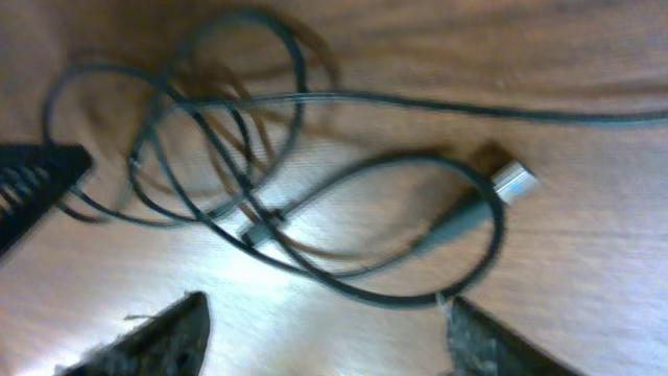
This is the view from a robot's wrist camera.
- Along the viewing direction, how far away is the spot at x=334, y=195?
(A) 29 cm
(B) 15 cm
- (B) 15 cm
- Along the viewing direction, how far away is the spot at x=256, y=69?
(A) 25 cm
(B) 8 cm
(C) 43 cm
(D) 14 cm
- (D) 14 cm
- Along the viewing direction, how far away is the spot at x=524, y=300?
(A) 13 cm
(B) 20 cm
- (A) 13 cm
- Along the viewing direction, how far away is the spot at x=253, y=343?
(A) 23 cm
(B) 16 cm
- (A) 23 cm
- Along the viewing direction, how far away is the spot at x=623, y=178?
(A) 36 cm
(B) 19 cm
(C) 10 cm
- (C) 10 cm
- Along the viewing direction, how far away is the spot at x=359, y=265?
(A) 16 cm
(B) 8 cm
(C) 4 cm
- (A) 16 cm
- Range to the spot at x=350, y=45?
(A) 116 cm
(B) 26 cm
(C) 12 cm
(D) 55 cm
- (C) 12 cm
